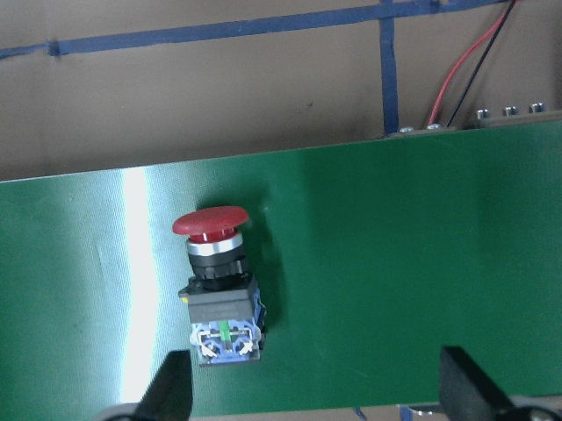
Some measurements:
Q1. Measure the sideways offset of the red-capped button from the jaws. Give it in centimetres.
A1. left by 4.7

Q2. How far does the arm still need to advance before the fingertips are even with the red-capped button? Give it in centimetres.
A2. 4.8

